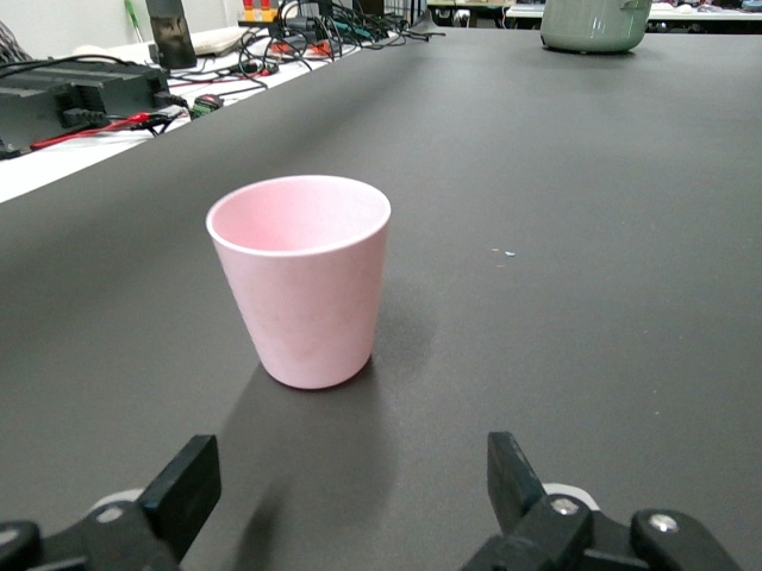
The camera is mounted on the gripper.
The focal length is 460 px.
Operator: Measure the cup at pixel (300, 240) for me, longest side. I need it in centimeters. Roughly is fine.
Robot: about 10 cm
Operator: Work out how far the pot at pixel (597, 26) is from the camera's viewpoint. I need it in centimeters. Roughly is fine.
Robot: about 105 cm
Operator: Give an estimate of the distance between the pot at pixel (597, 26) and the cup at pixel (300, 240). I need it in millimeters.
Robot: about 1134 mm
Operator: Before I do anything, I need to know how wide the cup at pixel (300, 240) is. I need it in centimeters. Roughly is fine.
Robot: about 7 cm
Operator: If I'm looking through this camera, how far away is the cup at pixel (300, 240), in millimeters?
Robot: about 233 mm
